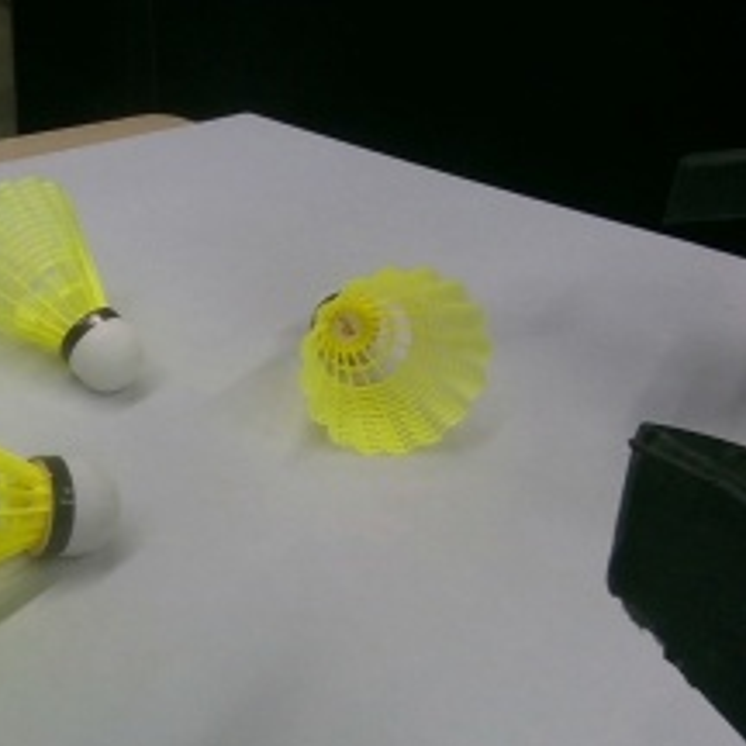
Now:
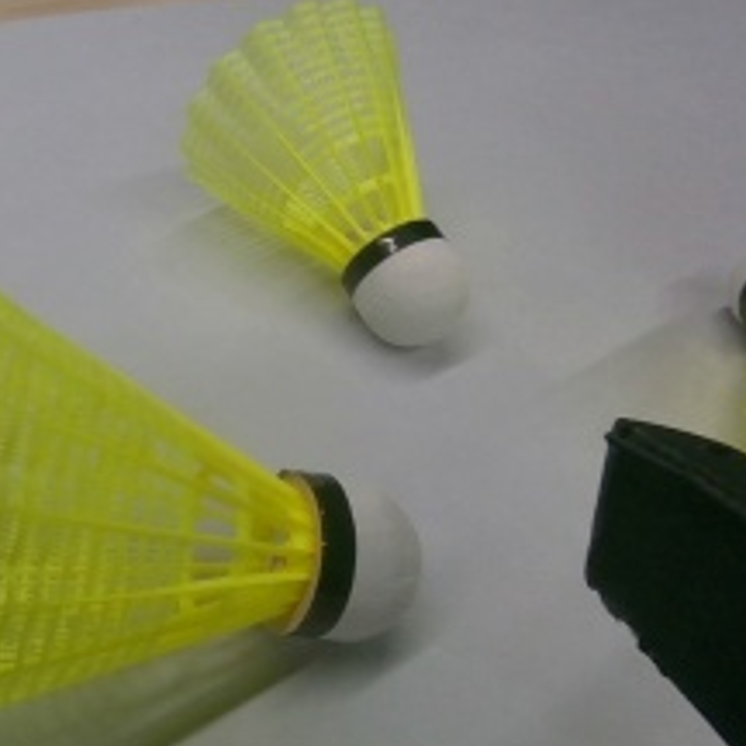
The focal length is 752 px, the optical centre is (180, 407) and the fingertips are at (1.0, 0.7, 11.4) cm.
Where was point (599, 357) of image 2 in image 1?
[236, 380]
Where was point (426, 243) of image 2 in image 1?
[109, 321]
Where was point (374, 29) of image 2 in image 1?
[54, 194]
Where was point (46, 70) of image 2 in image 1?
out of view
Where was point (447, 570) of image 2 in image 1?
[145, 510]
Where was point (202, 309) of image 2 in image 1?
out of view
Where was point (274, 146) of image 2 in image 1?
[0, 275]
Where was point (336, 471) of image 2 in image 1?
[62, 453]
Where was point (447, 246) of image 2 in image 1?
[123, 321]
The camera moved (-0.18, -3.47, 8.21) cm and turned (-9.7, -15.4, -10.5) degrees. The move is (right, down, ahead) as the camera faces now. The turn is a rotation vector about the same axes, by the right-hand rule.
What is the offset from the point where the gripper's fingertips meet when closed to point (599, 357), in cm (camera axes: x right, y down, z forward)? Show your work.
Same point in image 1: (236, 380)
Lens distortion: small
Without the rotation = (236, 380) rotated by (9.7, 15.4, 10.5) degrees = (468, 276)
Parallax in x = 468 - 599 = -131 px
Pixels from centre = 468 - 180 = 288 px
Depth = (focal length · move right - pixels from centre · move ahead) / parallax = (752 · (-0.18) - 288 · 8.21) / (-131) = (-135.36 - 2364.48) / (-131) = -2499.84 / (-131) = 19.1 cm
Right of the camera = (x - centre x) · depth / focal length = (599 - 180) · 19.1 / 752 = 10.6 cm
Down from the camera = (y - centre y) · depth / focal length = (357 - 407) · 19.1 / 752 = -1.3 cm
Offset = (right, down, depth) - fingertips = (10.6, -1.3, 19.1) - (1.0, 0.7, 11.4) = (9.6, -2.0, 7.7) cm
Would closing now pinch that exact spot? no
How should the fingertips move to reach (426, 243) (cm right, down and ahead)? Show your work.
Same point in image 1: (109, 321)
Lens distortion: small
Without the rotation = (109, 321) rotated by (9.7, 15.4, 10.5) degrees = (343, 193)
Parallax in x = 343 - 426 = -83 px
Pixels from centre = 343 - 180 = 163 px
Depth = (focal length · move right - pixels from centre · move ahead) / parallax = (752 · (-0.18) - 163 · 8.21) / (-83) = (-135.36 - 1338.23) / (-83) = -1473.59 / (-83) = 17.8 cm
Right of the camera = (x - centre x) · depth / focal length = (426 - 180) · 17.8 / 752 = 5.8 cm
Down from the camera = (y - centre y) · depth / focal length = (243 - 407) · 17.8 / 752 = -3.9 cm
Offset = (right, down, depth) - fingertips = (5.8, -3.9, 17.8) - (1.0, 0.7, 11.4) = (4.8, -4.6, 6.4) cm
Would closing now pinch that exact spot? no
